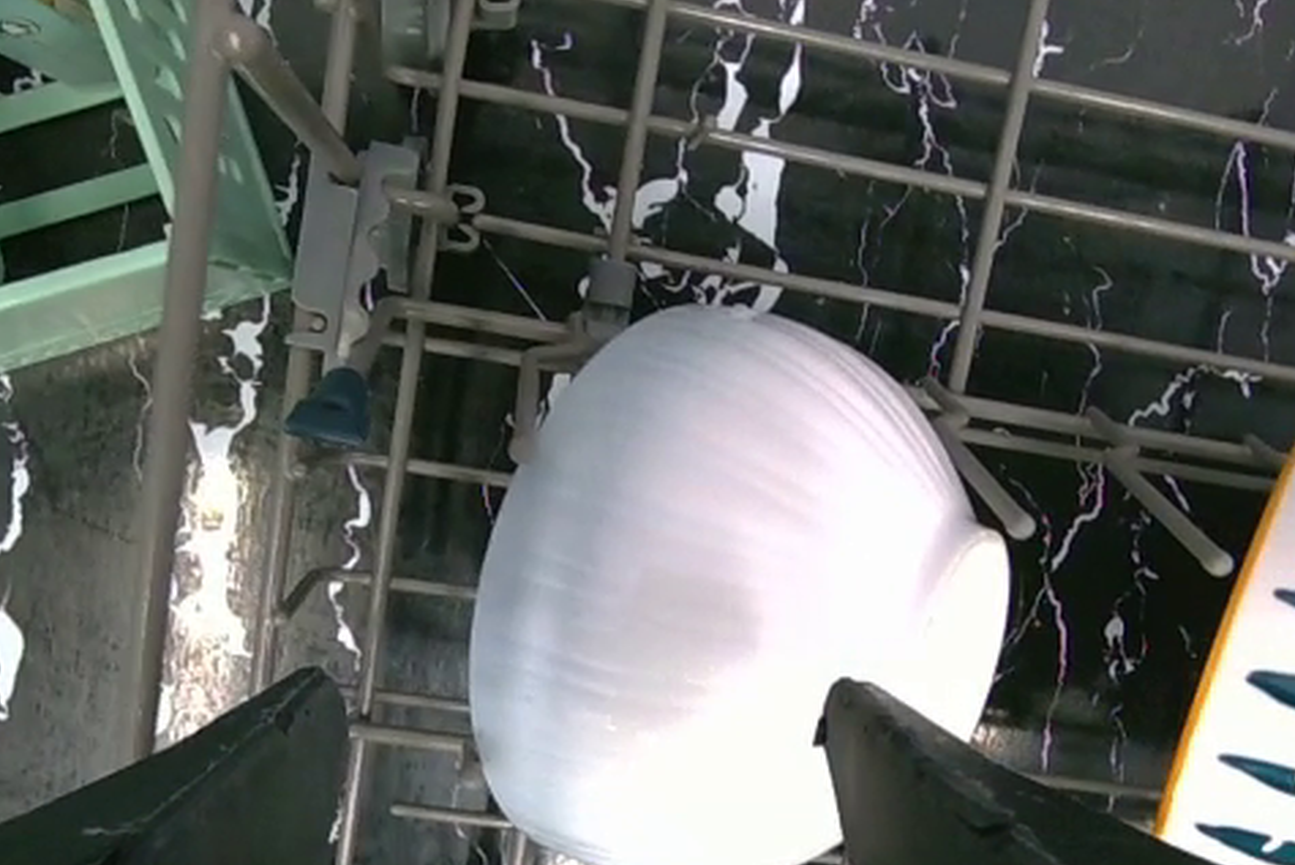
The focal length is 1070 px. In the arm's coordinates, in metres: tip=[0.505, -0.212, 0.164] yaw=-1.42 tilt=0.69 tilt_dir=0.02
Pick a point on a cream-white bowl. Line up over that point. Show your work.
Cream-white bowl: at (723, 618)
Spot straight below the gripper: (575, 652)
Gap right in the picture ≈ 0.023 m
Gap up in the picture ≈ 0.007 m
Picture right, in the arm's axes = (cos(yaw), sin(yaw)) = (cos(-1.42), sin(-1.42)) = (0.150, -0.989)
Picture up, in the arm's axes = (-sin(yaw), cos(yaw)) = (0.989, 0.150)
Move = gap right × picture right + gap up × picture up = 0.023 × (0.150, -0.989) + 0.007 × (0.989, 0.150) = (0.010, -0.022) m
Target = tip + move = (0.505, -0.212) + (0.010, -0.022) = (0.515, -0.234) m
Distance to move = √(0.010² + (-0.022)²) = 0.024 m
Lined up before moving (within 0.02 m)? 0.024 ≥ 0.02, so no
